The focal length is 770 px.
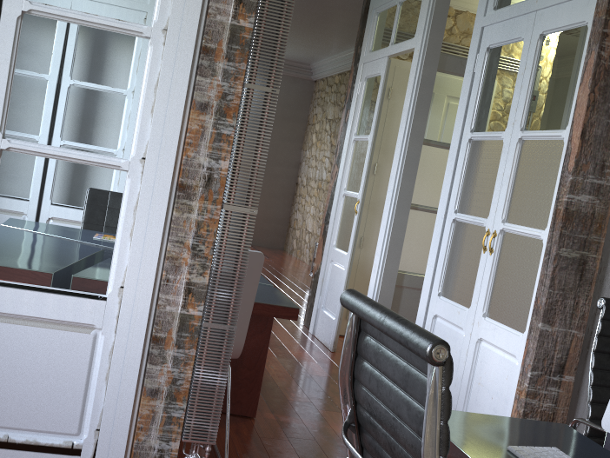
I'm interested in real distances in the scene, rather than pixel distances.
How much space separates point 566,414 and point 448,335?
1.22 metres

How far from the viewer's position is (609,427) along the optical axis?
1698mm

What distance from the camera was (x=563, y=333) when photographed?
2780mm

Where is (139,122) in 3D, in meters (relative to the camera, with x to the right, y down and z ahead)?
(-0.53, -0.34, 2.45)

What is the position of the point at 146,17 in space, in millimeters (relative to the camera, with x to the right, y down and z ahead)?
(-507, -675, 2425)

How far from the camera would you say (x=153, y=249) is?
2487 millimetres

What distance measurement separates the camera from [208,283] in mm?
2535

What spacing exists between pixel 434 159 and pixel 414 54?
695mm

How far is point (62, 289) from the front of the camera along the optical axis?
2.45 m

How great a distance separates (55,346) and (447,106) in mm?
3404

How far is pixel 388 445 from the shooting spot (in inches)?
56.0

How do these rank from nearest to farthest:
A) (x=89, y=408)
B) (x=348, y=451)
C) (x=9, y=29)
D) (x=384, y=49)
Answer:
(x=348, y=451) < (x=9, y=29) < (x=89, y=408) < (x=384, y=49)

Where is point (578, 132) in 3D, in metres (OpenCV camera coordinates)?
(0.94, -0.33, 2.72)

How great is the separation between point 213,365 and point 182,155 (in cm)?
70

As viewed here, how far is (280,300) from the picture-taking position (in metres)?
3.50

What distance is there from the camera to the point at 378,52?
572cm

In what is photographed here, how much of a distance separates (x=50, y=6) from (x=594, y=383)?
2046mm

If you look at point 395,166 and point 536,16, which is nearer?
point 536,16

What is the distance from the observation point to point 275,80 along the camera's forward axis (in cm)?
250

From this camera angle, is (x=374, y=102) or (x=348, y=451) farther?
(x=374, y=102)

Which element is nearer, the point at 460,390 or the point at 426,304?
the point at 460,390

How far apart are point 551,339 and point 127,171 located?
5.18ft

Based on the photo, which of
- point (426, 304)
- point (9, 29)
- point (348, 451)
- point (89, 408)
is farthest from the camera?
point (426, 304)
